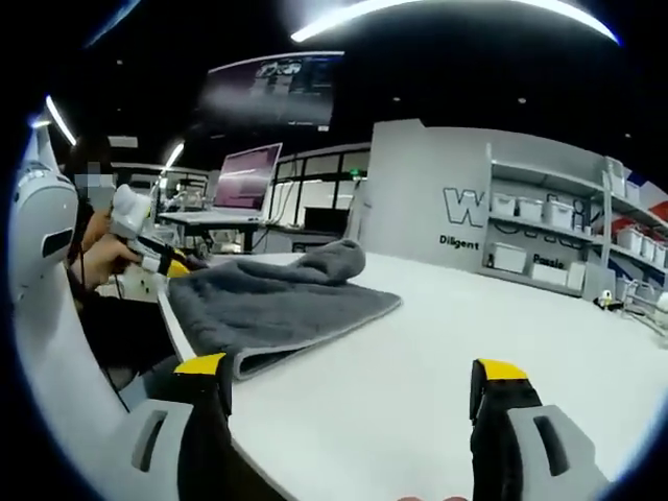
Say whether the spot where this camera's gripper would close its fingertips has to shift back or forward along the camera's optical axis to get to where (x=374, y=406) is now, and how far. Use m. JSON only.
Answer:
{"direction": "forward", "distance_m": 0.021}

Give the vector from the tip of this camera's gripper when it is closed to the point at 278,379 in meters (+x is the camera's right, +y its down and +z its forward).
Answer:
(-0.070, 0.050, 0.040)

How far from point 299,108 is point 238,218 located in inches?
15.76

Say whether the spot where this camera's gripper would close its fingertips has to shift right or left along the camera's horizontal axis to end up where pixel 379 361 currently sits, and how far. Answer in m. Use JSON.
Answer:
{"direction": "right", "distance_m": 0.026}

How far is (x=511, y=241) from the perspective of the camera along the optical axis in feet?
7.009

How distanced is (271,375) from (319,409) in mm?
57

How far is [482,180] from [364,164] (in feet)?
7.416

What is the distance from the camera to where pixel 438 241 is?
269.4 centimetres

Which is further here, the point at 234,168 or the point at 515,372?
the point at 234,168

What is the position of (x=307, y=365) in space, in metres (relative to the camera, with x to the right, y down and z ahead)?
(-0.037, 0.104, 0.196)

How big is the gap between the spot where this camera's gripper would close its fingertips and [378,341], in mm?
150

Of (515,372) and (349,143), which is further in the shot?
(349,143)

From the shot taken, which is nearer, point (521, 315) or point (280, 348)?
point (280, 348)

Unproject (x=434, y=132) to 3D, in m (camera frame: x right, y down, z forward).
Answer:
(1.281, -1.820, 2.592)

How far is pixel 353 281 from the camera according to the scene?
0.574 metres

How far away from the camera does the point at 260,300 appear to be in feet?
1.008

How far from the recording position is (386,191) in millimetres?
3014

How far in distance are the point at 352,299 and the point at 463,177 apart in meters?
2.822

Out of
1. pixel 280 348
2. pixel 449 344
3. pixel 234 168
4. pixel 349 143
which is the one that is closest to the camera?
pixel 280 348

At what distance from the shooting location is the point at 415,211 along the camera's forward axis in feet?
9.271

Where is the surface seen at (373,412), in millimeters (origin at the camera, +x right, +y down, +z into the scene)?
(22, 120, 142)

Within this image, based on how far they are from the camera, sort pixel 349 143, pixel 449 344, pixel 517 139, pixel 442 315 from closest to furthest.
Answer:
pixel 449 344
pixel 442 315
pixel 517 139
pixel 349 143

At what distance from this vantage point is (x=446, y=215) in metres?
2.623

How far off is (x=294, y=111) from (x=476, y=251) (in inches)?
102.72

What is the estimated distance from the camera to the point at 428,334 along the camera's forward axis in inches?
11.72

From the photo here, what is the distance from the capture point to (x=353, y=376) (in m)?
0.189
